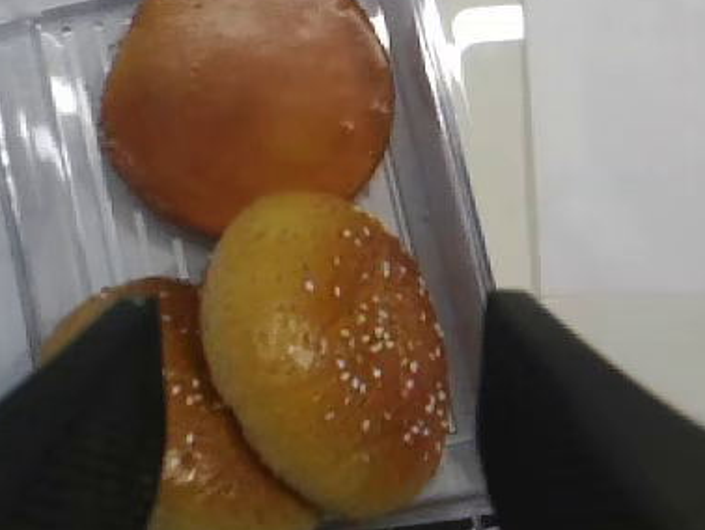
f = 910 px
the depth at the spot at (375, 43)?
29.1 cm.
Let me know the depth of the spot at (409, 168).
31.2 cm.
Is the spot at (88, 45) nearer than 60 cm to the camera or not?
Yes.
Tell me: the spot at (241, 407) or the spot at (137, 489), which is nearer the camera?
The spot at (137, 489).
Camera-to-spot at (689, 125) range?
31.4 cm.
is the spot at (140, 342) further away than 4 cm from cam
Yes.
